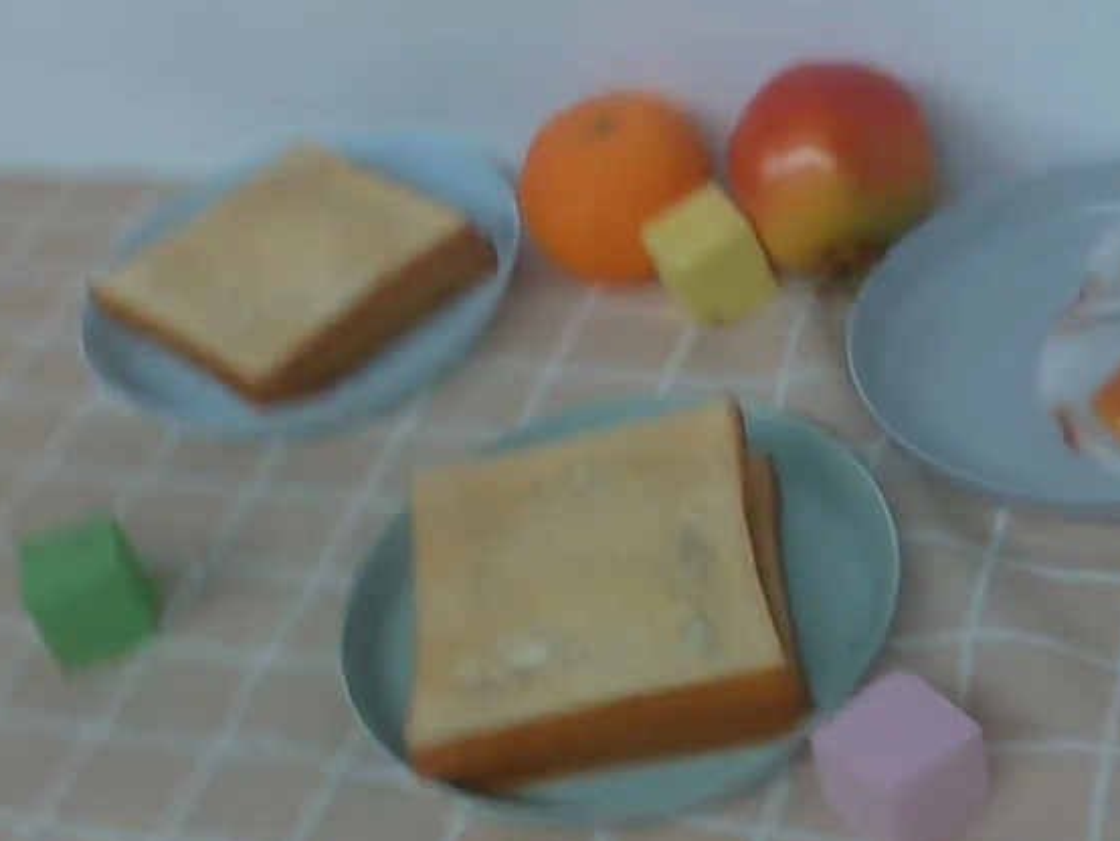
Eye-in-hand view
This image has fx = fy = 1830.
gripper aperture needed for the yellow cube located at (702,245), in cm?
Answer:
3.8 cm or so.
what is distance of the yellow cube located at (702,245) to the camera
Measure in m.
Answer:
0.686 m.
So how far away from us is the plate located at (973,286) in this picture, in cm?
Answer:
It's 68.6 cm away.
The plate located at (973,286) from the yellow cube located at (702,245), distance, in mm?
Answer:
Approximately 102 mm.
